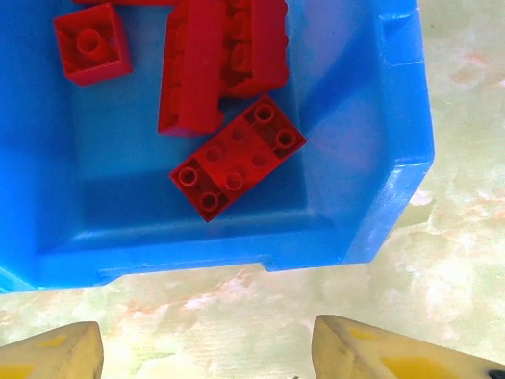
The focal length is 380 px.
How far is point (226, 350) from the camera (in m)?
0.209
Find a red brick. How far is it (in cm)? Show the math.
Pixel: (238, 156)
Edge pixels: (188, 199), (286, 117)
Span in pixels = sqrt((286 - 188)^2 + (199 - 117)^2) = 128 px
Actual span: about 6.4 cm
Depth = focal length * actual span / span in pixels = 380 * 6.4 / 128 = 19.0 cm
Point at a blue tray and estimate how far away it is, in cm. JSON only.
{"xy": [390, 151], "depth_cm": 9.4}
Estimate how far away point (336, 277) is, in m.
0.203
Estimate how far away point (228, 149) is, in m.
0.187
